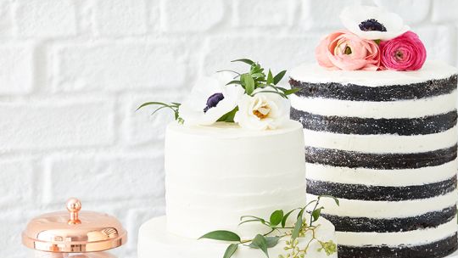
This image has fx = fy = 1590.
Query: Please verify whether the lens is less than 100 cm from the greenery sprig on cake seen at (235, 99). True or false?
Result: False
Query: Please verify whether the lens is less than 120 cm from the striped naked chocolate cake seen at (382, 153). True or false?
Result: False
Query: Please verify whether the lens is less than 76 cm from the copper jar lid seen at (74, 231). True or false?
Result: False
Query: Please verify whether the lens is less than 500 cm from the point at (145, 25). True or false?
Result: True
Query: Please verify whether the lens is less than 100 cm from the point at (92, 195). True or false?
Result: False
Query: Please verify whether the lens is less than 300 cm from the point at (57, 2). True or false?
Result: True
